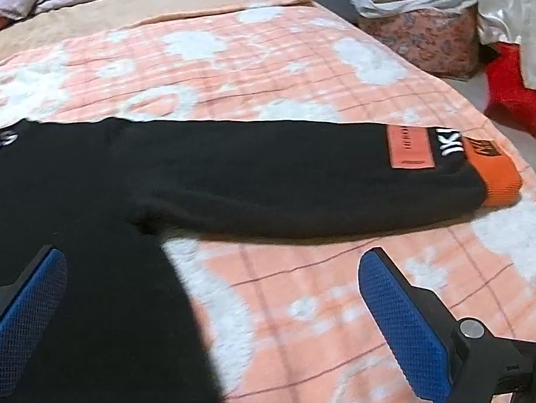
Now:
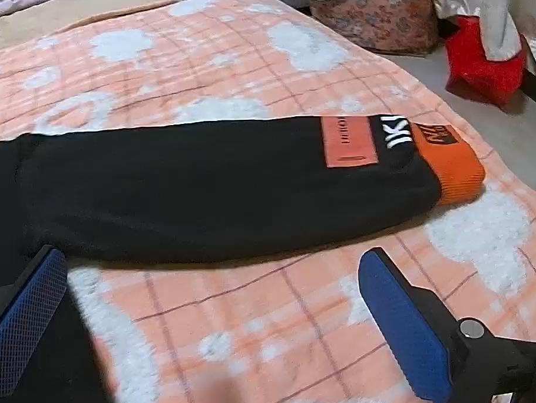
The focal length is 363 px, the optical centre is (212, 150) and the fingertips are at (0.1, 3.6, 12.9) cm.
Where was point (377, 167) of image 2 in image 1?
[434, 171]
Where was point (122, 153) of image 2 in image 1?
[214, 141]
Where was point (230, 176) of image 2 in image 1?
[312, 168]
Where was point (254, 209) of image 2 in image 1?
[334, 196]
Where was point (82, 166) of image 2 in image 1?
[175, 150]
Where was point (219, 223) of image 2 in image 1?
[306, 206]
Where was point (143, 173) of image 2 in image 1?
[235, 159]
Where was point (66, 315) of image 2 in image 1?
[162, 280]
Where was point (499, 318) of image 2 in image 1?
[529, 303]
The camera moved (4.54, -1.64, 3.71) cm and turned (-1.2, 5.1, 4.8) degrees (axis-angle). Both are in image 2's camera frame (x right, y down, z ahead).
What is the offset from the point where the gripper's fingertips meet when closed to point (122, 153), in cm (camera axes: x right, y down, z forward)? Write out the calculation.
In image 1: (214, 141)
Lens distortion: small
With the camera's turn undone = (214, 141) rotated by (1.2, -5.1, -4.8) degrees = (181, 135)
Disparity in x = 181 − 122 = 59 px
Pixels from centre = 181 − 212 = -31 px
Depth = (focal length × move right − pixels from centre × move ahead) ÷ disparity = (363 × 4.54 − (-31) × 3.71) ÷ 59 = (1648.02 − (-115.01)) ÷ 59 = 1763.03 ÷ 59 = 29.9 cm
Right of the camera ≈ -7.6 cm
Down from the camera ≈ 0.3 cm
From the fingertips = (right, down, depth) − fingertips = (-7.6, 0.3, 29.9) − (0.1, 3.6, 12.9) = (-7.7, -3.3, 17.0) cm
Would the fingertips close on that exact spot? no
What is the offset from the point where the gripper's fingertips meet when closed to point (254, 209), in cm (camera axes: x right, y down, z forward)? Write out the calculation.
In image 1: (334, 196)
Lens distortion: too large to triangulate
Estimated depth ≈ 24.4 cm
Right of the camera = (x − centre x) × depth ÷ focal length = (254 − 212) × 24.4 ÷ 363 = 2.8 cm
Down from the camera = (y − centre y) × depth ÷ focal length = (209 − 150) × 24.4 ÷ 363 = 4.0 cm
From the fingertips = (right, down, depth) − fingertips = (2.8, 4.0, 24.4) − (0.1, 3.6, 12.9) = (2.7, 0.4, 11.5) cm
Would the fingertips close on that exact spot? no
